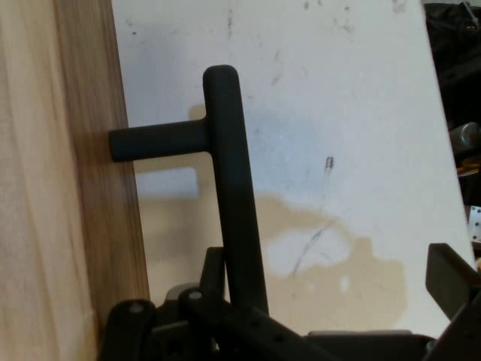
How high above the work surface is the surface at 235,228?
approx. 74 millimeters
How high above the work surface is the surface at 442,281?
approx. 100 millimeters
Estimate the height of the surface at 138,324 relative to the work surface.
approx. 141 millimeters
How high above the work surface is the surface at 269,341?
approx. 155 millimeters
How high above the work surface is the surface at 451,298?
approx. 107 millimeters
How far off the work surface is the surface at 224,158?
approx. 74 millimeters
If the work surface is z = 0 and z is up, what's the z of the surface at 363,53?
approx. 0 millimeters
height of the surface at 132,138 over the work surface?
approx. 68 millimeters
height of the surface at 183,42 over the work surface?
approx. 0 millimeters
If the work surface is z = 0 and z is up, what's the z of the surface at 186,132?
approx. 66 millimeters
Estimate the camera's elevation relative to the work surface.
approx. 256 millimeters
